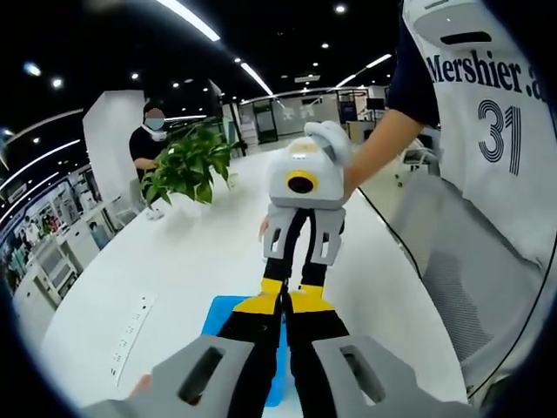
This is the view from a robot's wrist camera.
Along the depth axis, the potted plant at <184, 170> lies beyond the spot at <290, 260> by 35 cm.
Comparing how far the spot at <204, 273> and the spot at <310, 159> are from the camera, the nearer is the spot at <310, 159>.
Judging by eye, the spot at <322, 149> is 16 cm from the camera.
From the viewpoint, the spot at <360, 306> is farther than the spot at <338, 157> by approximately 9 cm.
